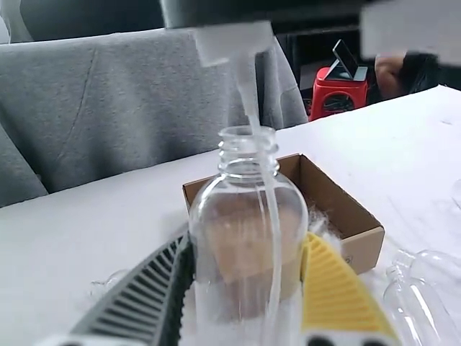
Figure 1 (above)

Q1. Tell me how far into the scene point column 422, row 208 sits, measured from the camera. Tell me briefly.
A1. Somewhere near 14.7 in.

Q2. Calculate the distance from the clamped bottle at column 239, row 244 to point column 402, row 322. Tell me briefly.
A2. 8.9 in or so.

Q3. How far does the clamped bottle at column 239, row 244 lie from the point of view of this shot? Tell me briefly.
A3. Roughly 4.2 in.

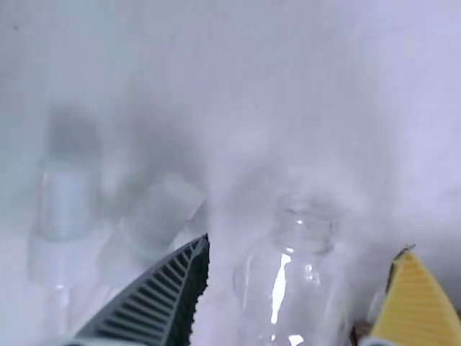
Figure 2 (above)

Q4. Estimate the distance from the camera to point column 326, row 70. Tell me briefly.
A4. Close to 3.7 in.

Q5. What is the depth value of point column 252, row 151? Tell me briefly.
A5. Around 4.2 in.

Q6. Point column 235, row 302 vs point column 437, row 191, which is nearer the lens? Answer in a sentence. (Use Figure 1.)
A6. It looks like point column 235, row 302 is nearer.

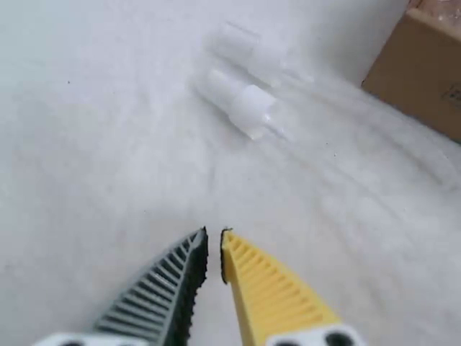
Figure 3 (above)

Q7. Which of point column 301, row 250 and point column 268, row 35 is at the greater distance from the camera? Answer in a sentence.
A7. Point column 268, row 35 is further away.

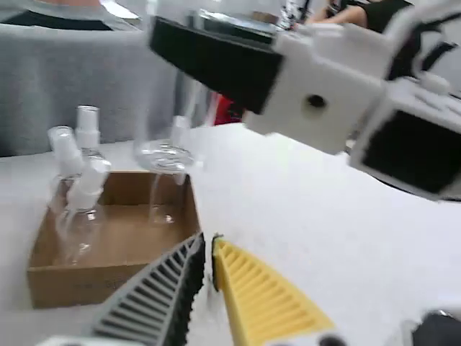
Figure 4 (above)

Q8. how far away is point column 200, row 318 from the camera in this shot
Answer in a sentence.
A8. It's about 13.4 in away.

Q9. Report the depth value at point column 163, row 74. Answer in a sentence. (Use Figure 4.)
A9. I'd estimate 24.0 in.

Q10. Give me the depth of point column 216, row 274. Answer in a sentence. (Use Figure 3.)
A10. Its depth is about 6.9 in.

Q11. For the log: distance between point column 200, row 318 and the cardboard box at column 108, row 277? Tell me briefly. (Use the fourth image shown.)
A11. Somewhere around 4.0 in.

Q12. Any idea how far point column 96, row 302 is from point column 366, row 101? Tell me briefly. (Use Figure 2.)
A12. Estimated: 5.2 in.

